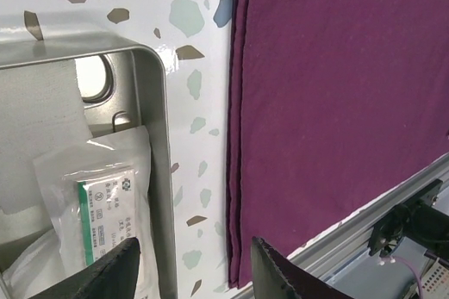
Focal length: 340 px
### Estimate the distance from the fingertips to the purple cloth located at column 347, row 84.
208 millimeters

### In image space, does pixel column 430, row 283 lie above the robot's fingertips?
no

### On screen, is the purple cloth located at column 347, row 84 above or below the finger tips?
above

